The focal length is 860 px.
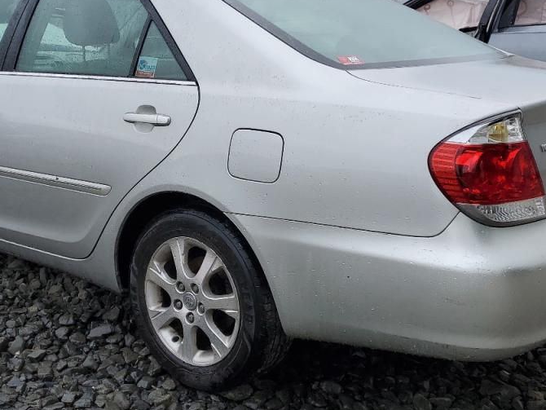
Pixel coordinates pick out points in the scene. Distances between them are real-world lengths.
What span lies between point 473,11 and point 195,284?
4.87 meters

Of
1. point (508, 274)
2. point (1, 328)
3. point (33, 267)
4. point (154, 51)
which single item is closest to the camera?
point (508, 274)

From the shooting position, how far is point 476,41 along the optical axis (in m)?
3.73

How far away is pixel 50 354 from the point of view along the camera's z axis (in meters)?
3.55

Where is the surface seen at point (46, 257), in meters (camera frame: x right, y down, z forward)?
(-0.96, 0.22, 3.61)

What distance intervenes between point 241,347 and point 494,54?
165cm

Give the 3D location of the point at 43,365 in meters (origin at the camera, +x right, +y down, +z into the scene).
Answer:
(-0.93, 0.65, 3.45)

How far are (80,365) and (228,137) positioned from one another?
123cm

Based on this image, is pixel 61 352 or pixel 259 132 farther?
pixel 61 352

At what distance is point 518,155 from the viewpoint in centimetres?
256

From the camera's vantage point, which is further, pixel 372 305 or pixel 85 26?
pixel 85 26

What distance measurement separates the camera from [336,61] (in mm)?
2918

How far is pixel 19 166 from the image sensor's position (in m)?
3.53

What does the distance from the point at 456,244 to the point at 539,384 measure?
3.81 feet

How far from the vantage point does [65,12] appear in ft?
11.8

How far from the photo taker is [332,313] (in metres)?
2.73

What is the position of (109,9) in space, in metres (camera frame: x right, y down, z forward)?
(-0.67, -0.80, 3.46)

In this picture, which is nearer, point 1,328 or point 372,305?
point 372,305

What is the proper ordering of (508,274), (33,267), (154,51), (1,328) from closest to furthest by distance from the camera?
(508,274) < (154,51) < (1,328) < (33,267)

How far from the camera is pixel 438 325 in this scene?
2548 mm

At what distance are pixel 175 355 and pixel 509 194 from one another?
1.37m

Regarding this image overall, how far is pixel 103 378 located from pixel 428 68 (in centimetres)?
171

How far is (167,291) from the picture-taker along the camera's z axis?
3.18 m
